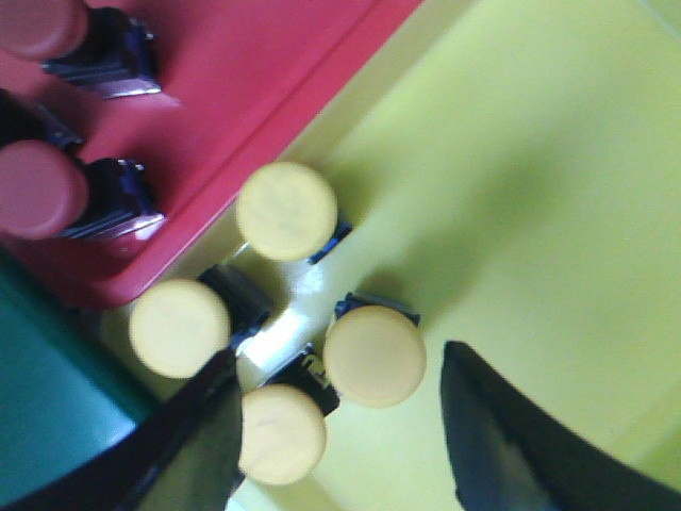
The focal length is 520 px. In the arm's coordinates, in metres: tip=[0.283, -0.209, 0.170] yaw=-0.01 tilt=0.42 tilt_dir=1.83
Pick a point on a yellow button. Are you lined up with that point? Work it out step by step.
Yellow button: pixel (181, 316)
Spot straight below the gripper: (374, 339)
Offset right in the picture ≈ -0.073 m
Offset up in the picture ≈ 0.009 m
Picture right, in the arm's axes = (cos(yaw), sin(yaw)) = (cos(-0.01), sin(-0.01)) = (1.000, -0.010)
Picture up, in the arm's axes = (-sin(yaw), cos(yaw)) = (0.010, 1.000)
Move = offset right × picture right + offset up × picture up = -0.073 × (1.000, -0.010) + 0.009 × (0.010, 1.000) = (-0.073, 0.010) m
New position = tip + move = (0.283, -0.209) + (-0.073, 0.010) = (0.210, -0.199) m
Distance to move = √((-0.073)² + 0.010²) = 0.074 m
Lined up (within 0.02 m)? 0.074 ≥ 0.02, so no
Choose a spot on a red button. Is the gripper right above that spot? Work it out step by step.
Red button: pixel (44, 186)
Spot straight below the gripper: (374, 339)
Offset right in the picture ≈ -0.123 m
Offset up in the picture ≈ 0.060 m
Picture right, in the arm's axes = (cos(yaw), sin(yaw)) = (cos(-0.01), sin(-0.01)) = (1.000, -0.010)
Picture up, in the arm's axes = (-sin(yaw), cos(yaw)) = (0.010, 1.000)
Move = offset right × picture right + offset up × picture up = -0.123 × (1.000, -0.010) + 0.060 × (0.010, 1.000) = (-0.122, 0.061) m
New position = tip + move = (0.283, -0.209) + (-0.122, 0.061) = (0.161, -0.148) m
Distance to move = √((-0.122)² + 0.061²) = 0.136 m
Lined up (within 0.02 m)? 0.136 ≥ 0.02, so no
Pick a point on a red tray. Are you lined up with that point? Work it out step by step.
Red tray: pixel (251, 68)
Spot straight below the gripper: (374, 339)
Offset right in the picture ≈ -0.064 m
Offset up in the picture ≈ 0.130 m
Picture right, in the arm's axes = (cos(yaw), sin(yaw)) = (cos(-0.01), sin(-0.01)) = (1.000, -0.010)
Picture up, in the arm's axes = (-sin(yaw), cos(yaw)) = (0.010, 1.000)
Move = offset right × picture right + offset up × picture up = -0.064 × (1.000, -0.010) + 0.130 × (0.010, 1.000) = (-0.063, 0.131) m
New position = tip + move = (0.283, -0.209) + (-0.063, 0.131) = (0.220, -0.078) m
Distance to move = √((-0.063)² + 0.131²) = 0.145 m
Lined up (within 0.02 m)? 0.145 ≥ 0.02, so no
